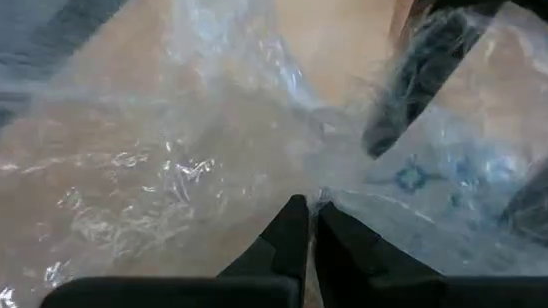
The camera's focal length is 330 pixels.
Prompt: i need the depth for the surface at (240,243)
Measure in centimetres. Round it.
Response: 11cm

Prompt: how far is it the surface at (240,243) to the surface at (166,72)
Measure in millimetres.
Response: 71mm

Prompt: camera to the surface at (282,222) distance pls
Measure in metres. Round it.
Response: 0.08m

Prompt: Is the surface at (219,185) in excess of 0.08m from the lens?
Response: yes

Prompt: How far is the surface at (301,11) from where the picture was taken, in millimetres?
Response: 144mm

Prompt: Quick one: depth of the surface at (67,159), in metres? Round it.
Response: 0.11m

